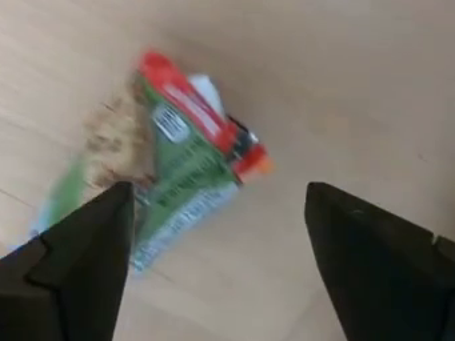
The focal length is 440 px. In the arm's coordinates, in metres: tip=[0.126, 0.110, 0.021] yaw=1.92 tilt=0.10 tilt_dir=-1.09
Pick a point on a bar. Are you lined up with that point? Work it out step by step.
Bar: at (178, 171)
Where the gripper would land: (222, 169)
Error right in the image ≈ -0.013 m
Error up in the image ≈ -0.002 m
Image right, in the arm's axes = (cos(yaw), sin(yaw)) = (cos(1.92), sin(1.92)) = (-0.342, 0.940)
Image up, in the arm's axes = (-sin(yaw), cos(yaw)) = (-0.940, -0.342)
Move = error right × image right + error up × image up = -0.013 × (-0.342, 0.940) + (-0.002) × (-0.940, -0.342) = (0.006, -0.012) m
Target = tip + move = (0.126, 0.110) + (0.006, -0.012) = (0.132, 0.098) m
Length of the move = √(0.006² + (-0.012)²) = 0.013 m
Lined up (within 0.02 m)? 0.013 < 0.02, so yes
